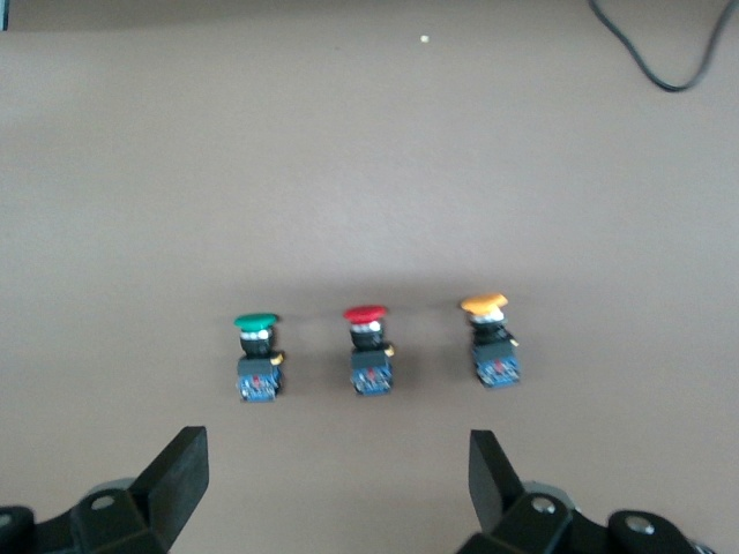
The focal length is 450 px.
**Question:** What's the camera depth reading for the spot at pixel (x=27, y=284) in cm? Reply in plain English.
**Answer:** Approximately 45 centimeters.

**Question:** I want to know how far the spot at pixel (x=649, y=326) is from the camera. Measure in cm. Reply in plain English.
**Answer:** About 41 centimeters from the camera.

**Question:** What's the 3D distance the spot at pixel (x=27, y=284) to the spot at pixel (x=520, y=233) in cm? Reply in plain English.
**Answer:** Approximately 49 centimeters.

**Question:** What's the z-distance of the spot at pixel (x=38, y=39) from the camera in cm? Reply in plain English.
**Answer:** Maybe 43 centimeters.

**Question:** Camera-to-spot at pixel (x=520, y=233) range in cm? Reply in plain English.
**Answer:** The depth is 41 centimeters.

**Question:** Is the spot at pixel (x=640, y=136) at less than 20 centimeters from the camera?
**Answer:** no

